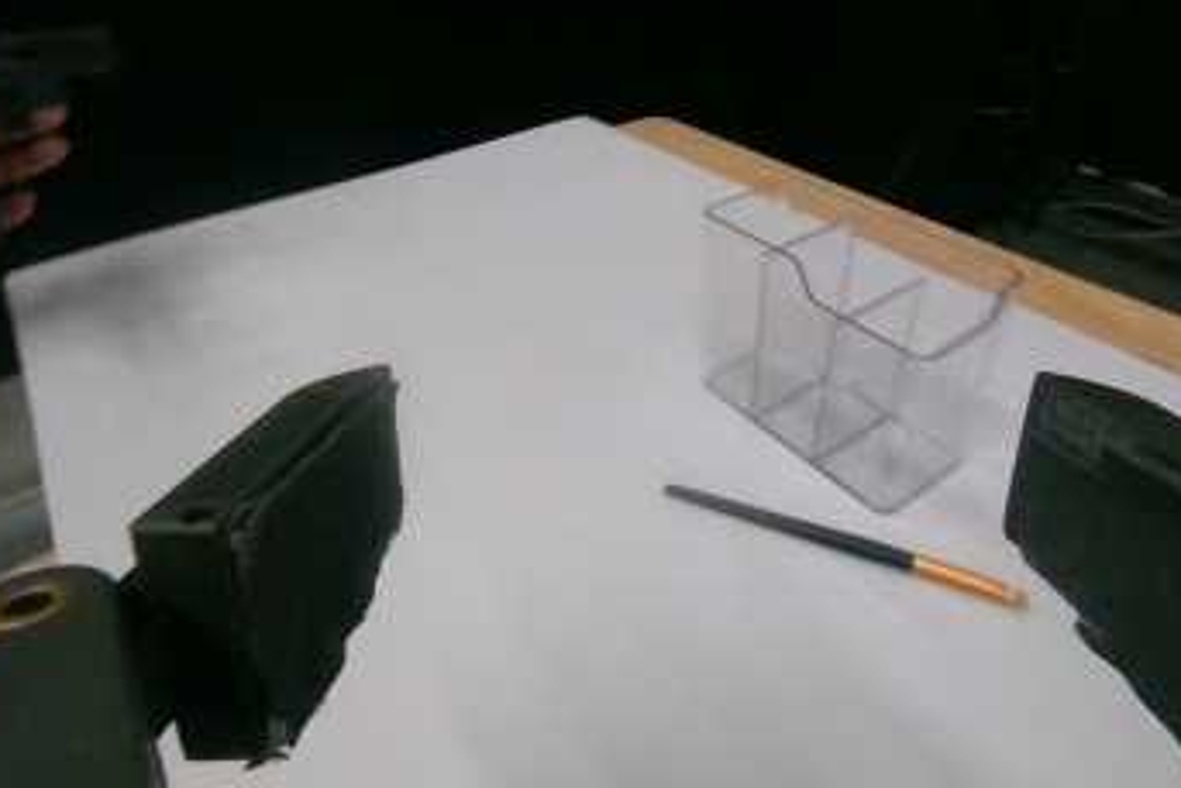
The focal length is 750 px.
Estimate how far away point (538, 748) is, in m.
0.254
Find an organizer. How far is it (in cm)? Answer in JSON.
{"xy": [879, 366], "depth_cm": 29.5}
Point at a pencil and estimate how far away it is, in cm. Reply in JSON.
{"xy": [845, 541], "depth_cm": 31.4}
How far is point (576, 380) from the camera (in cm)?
41.5
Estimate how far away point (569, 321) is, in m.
0.461
